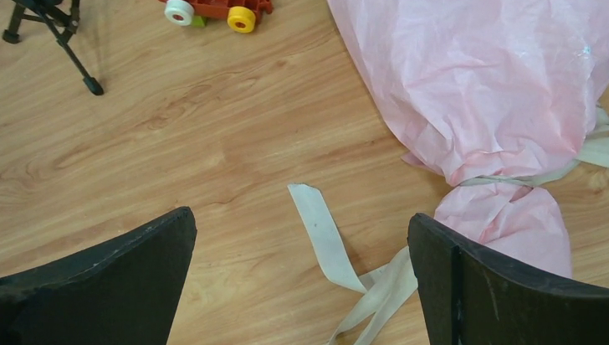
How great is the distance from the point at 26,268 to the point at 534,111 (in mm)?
505

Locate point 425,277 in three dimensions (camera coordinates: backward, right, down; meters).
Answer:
(-0.123, 0.042, 0.036)

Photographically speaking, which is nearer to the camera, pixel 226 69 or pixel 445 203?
pixel 445 203

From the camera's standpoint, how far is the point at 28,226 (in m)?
0.407

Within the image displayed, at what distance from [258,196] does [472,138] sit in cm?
19.2

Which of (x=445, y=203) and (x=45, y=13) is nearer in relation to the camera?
(x=445, y=203)

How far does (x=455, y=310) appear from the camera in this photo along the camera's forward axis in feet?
0.314

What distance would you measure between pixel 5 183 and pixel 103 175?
0.469ft

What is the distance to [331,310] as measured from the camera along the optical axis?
0.970 feet

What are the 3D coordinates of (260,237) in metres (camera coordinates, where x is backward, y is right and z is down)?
(-0.328, -0.040, 0.059)

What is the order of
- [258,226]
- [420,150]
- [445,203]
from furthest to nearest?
[258,226]
[420,150]
[445,203]

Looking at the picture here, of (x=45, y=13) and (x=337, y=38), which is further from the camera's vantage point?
(x=45, y=13)

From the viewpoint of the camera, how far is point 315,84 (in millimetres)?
349

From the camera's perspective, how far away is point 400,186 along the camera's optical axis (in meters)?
0.304

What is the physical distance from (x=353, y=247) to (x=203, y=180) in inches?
6.37

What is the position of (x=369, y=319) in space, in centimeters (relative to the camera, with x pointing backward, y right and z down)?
(-28.1, 5.1, 11.6)

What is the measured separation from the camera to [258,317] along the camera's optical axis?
12.25 inches

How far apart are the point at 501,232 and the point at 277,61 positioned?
26.2 cm

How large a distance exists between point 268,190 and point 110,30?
0.992ft

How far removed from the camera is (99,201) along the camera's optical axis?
38.8 cm

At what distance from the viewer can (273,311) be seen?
30.9 centimetres

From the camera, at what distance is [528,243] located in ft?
0.675

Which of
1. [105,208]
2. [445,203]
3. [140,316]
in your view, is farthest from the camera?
[105,208]
